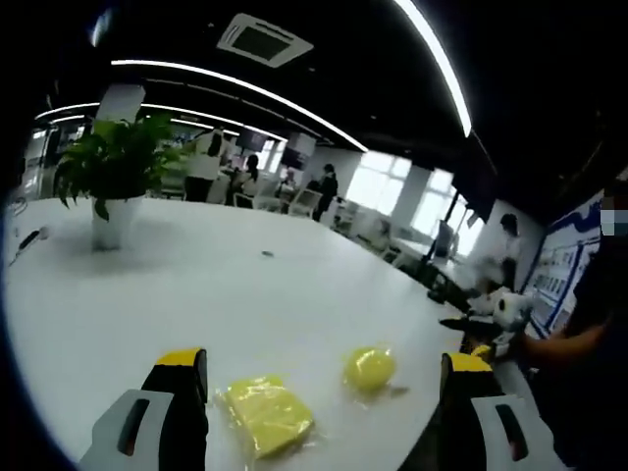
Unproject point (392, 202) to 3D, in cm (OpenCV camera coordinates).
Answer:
(168.1, -129.0, 482.2)

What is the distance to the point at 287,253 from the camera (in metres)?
0.698

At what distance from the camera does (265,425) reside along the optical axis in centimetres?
14.5

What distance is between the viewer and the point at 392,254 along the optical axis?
2647 millimetres

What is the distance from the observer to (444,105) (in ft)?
6.800

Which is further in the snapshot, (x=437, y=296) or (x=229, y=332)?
(x=437, y=296)

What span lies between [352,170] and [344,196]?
81.7cm

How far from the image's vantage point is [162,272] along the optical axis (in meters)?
0.334

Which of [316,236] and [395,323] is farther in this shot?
[316,236]

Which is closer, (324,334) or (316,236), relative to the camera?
(324,334)

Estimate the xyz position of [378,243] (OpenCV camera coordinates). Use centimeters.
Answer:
(129.5, -27.0, 492.2)

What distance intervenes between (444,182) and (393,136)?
1578mm

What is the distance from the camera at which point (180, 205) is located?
0.733 m

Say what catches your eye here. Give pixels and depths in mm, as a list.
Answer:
- round block (370, 367): 278 mm
- square block (267, 416): 155 mm

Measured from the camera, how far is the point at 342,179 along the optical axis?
565.9 centimetres

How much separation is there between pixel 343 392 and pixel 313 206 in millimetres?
3295

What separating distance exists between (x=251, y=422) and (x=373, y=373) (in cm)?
19.2

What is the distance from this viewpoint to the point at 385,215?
193.57 inches
